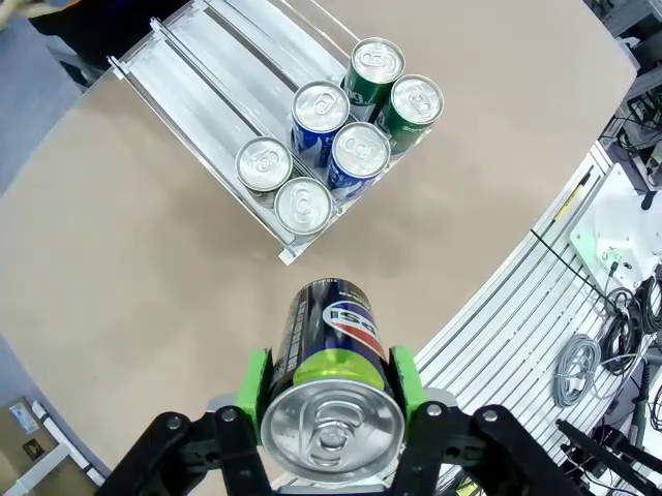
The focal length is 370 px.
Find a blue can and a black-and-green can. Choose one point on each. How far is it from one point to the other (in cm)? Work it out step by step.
Blue can: at (321, 107), depth: about 31.6 cm
Black-and-green can: at (415, 105), depth: about 32.2 cm
Difference across the image: about 8.7 cm
Depth difference = 32.2 - 31.6 = 0.6 cm
Distance = sqrt(difference across the image^2 + depth difference^2) = sqrt(8.7^2 + 0.6^2) = 8.7 cm
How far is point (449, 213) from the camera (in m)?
0.471
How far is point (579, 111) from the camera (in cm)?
49.7
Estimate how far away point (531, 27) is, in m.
0.491
